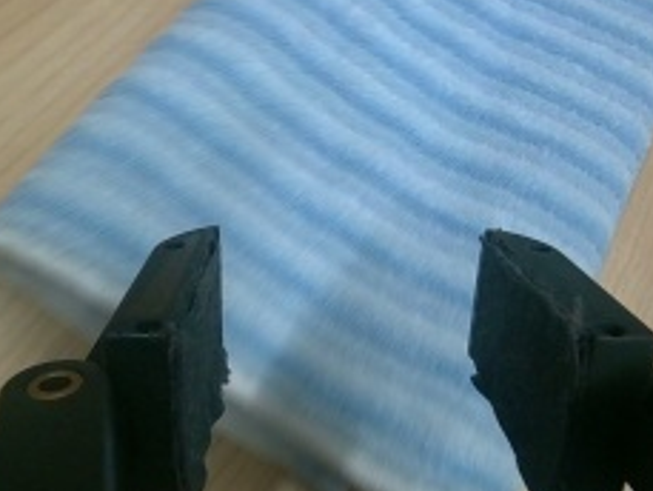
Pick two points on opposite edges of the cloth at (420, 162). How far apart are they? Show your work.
Real size: about 14.6 cm
Edges: (142, 53), (609, 237)
Size in the image = sqrt((609 - 142)^2 + (237 - 53)^2) = 502 px
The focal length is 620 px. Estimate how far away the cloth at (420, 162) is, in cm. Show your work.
Distance = focal length * real size / size in the image = 620 * 14.6 / 502 = 18.0 cm
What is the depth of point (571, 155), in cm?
18.7
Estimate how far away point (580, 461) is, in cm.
7.5
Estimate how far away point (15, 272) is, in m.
0.153
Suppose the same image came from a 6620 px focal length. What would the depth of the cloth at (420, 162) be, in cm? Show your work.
Distance = focal length * real size / size in the image = 6620 * 14.6 / 502 = 192.5 cm
